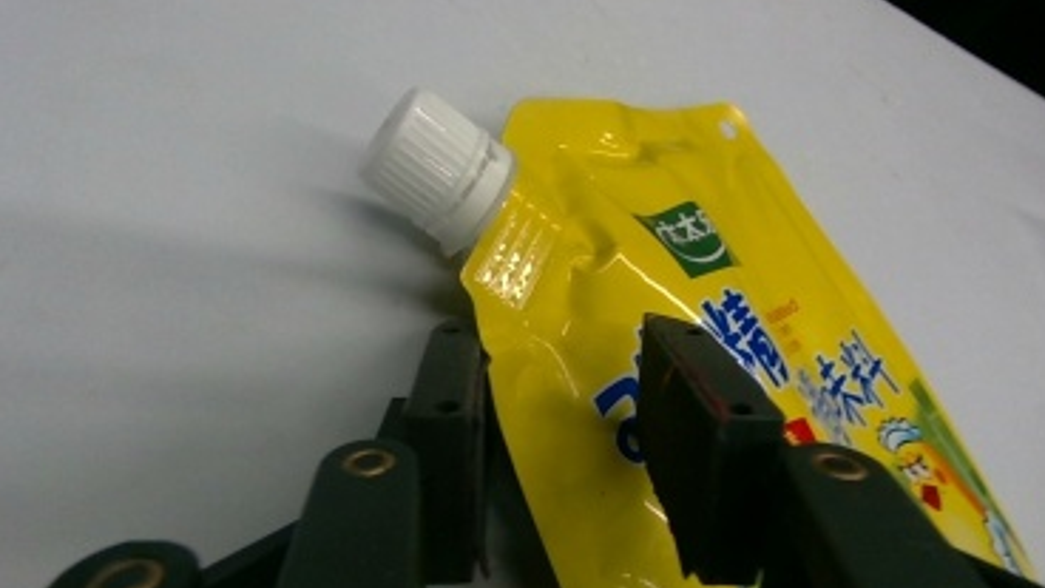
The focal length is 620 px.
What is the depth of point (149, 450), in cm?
8.4
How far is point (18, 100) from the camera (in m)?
0.097
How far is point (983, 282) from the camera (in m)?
0.273
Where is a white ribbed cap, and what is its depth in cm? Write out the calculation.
Pixel: (430, 169)
Edges: (382, 127), (494, 215)
Size in pixels = √((494 - 382)² + (215 - 127)²) = 142 px
Real size ≈ 2.0 cm
Distance = focal length × real size / size in pixels = 620 × 2.0 / 142 = 8.7 cm
